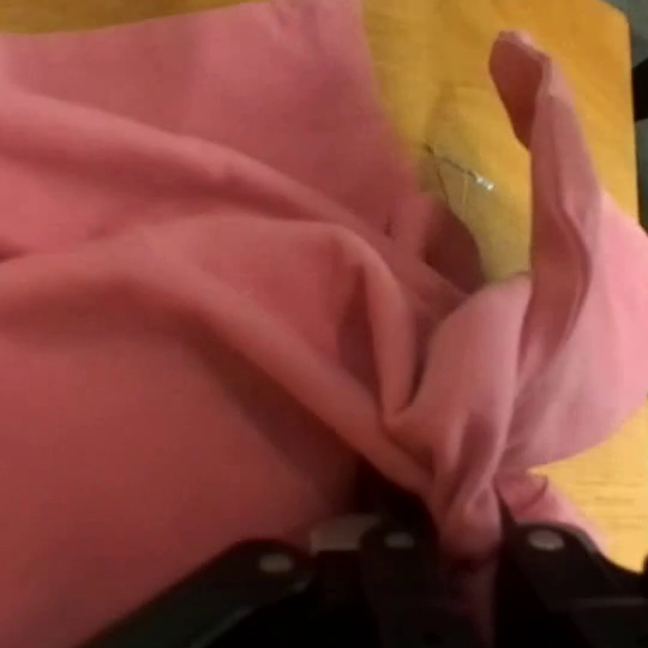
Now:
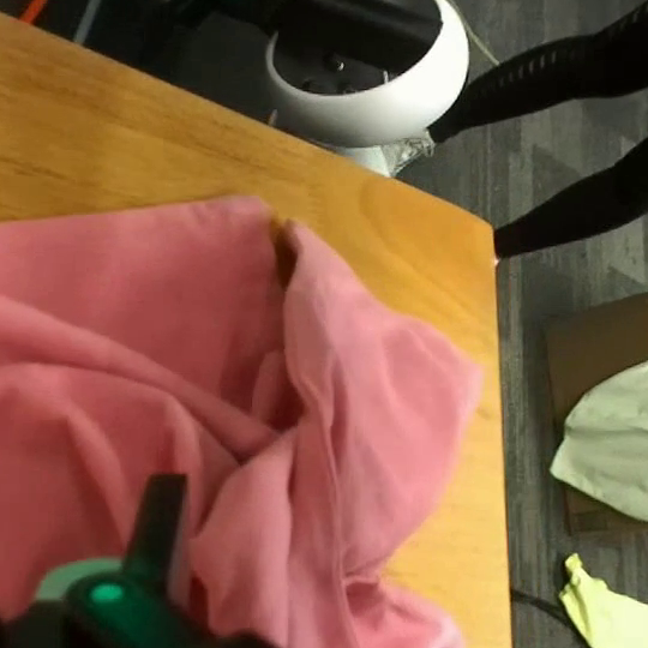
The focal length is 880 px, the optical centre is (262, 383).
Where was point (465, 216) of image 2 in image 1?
[596, 2]
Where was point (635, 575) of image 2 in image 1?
out of view
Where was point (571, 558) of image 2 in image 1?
hidden
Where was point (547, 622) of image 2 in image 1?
hidden
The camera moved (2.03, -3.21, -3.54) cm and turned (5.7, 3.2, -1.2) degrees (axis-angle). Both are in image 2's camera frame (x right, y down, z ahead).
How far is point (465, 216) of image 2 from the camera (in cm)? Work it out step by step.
Same point in image 1: (596, 2)
Lens distortion: small
Corrected for the turn = (596, 2) rotated by (-5.7, -3.2, 1.2) degrees = (537, 114)
Disparity in y = 114 - 216 = -102 px
Pixels from centre = 114 - 383 = -269 px
Depth = (focal length * move down - pixels from centre * move ahead) / disparity = (880 * (-3.21) - (-269) * (-3.54)) / (-102) = (-2824.8 - 952.26) / (-102) = -3777.06 / (-102) = 37.0 cm
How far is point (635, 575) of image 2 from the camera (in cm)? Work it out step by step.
Same point in image 1: out of view, so can't triangulate
Depth: about 192.5 cm
